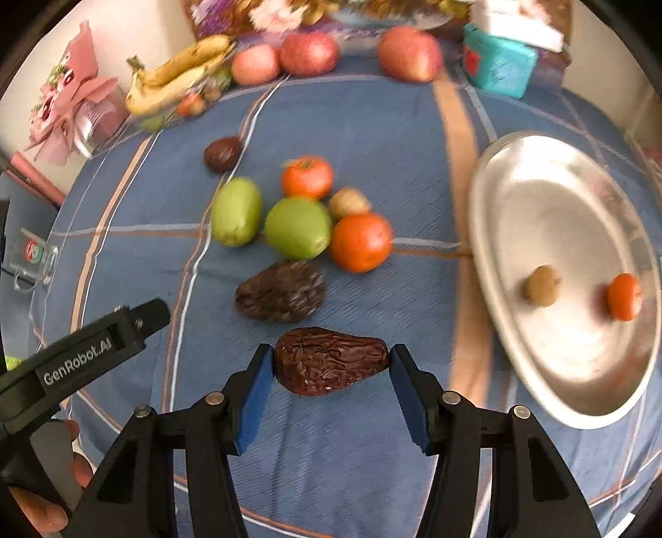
> Depth estimate for the metal plate located at (497, 315), please. Use millimetres. Format: JSON
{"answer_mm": 104}
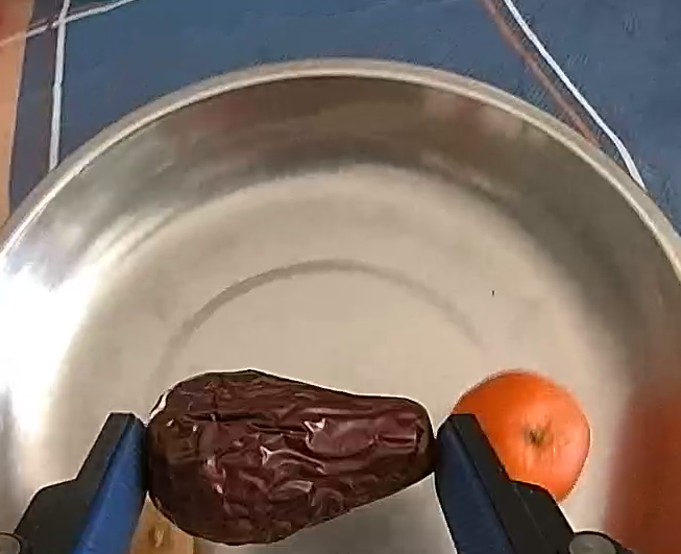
> Depth estimate for the orange mandarin located at (530, 434), please. Use millimetres. Format: JSON
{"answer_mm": 146}
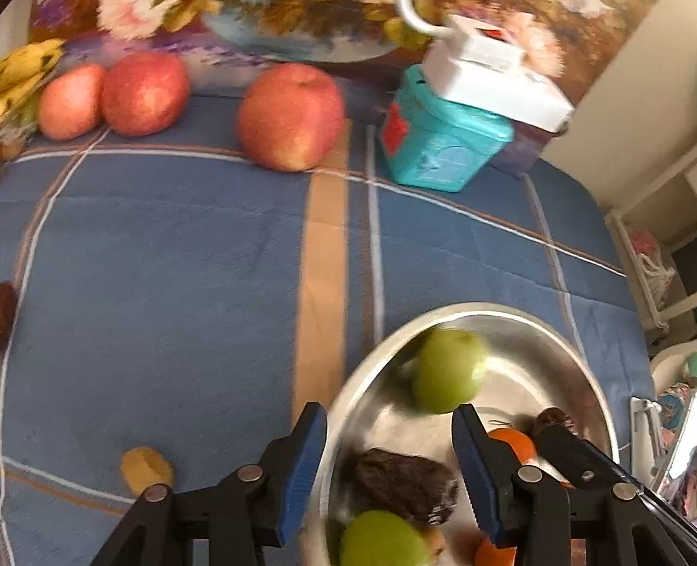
> Depth estimate for pixel (131, 455), please. Use millimetres. Format: JSON
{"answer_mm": 107}
